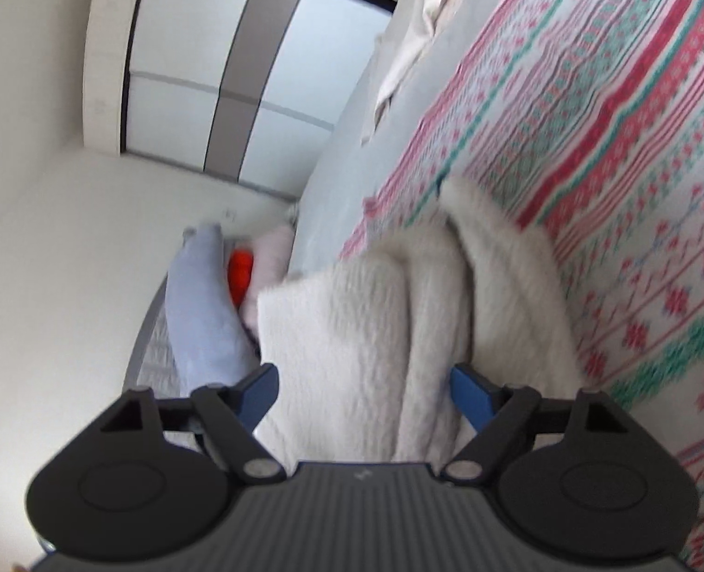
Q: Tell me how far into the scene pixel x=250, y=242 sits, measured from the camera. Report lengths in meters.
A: I'd estimate 1.572 meters.
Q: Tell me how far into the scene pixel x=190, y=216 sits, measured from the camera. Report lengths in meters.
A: I'd estimate 2.208 meters.
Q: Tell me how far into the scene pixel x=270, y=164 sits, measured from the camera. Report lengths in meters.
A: I'd estimate 2.373 meters.
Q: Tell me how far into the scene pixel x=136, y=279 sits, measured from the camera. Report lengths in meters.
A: I'd estimate 1.815 meters.
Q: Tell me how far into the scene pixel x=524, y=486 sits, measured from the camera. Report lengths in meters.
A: I'd estimate 0.049 meters.
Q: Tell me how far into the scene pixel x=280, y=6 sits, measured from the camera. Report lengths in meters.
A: I'd estimate 1.420 meters.
